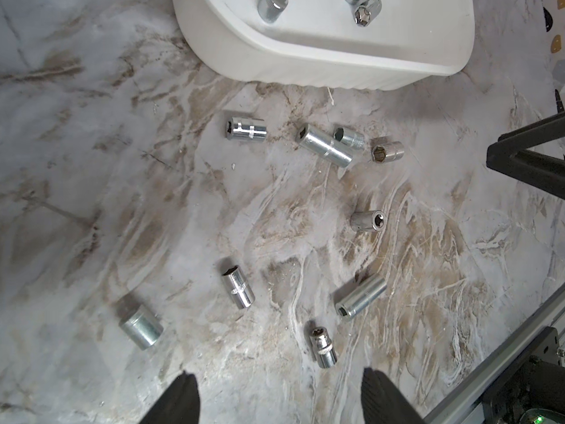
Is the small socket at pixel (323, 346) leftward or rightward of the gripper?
right
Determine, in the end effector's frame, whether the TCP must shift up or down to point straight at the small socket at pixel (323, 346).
down
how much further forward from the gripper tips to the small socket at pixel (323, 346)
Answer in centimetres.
10.0 cm
